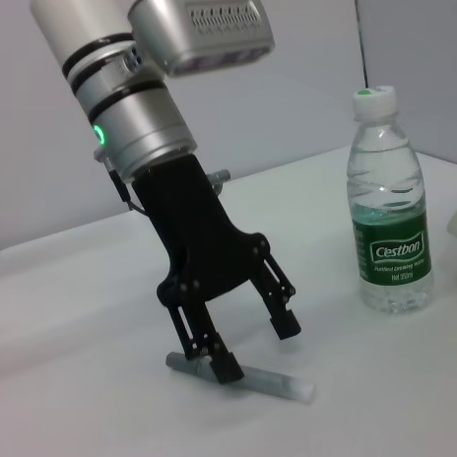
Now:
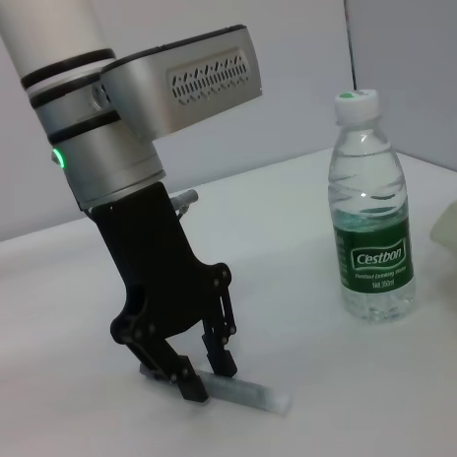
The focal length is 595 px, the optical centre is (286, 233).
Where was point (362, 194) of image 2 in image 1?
[381, 188]
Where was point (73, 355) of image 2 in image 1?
[101, 349]
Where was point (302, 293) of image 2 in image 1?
[322, 287]
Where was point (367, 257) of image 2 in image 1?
[386, 250]
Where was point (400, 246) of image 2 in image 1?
[418, 239]
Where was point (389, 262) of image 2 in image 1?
[408, 255]
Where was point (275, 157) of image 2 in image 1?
[289, 157]
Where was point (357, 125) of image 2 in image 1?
[374, 121]
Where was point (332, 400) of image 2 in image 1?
[355, 388]
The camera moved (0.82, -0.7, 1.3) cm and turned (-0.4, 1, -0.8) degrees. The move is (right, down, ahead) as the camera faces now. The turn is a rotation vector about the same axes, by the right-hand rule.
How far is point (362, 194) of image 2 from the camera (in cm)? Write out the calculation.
Match in image 1: (381, 188)
Lens distortion: small
Without the rotation = (381, 188) rotated by (0.4, -1, 0.8) degrees = (371, 185)
Shift in x = 371 - 362 = 9 px, too small to triangulate
Depth by eye ≈ 43.8 cm
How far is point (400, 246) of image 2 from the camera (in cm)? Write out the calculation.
Match in image 1: (418, 239)
Lens distortion: small
Without the rotation = (418, 239) rotated by (0.4, -1, 0.8) degrees = (407, 237)
Shift in y = 237 - 246 = -9 px, too small to triangulate
Depth by eye ≈ 45.5 cm
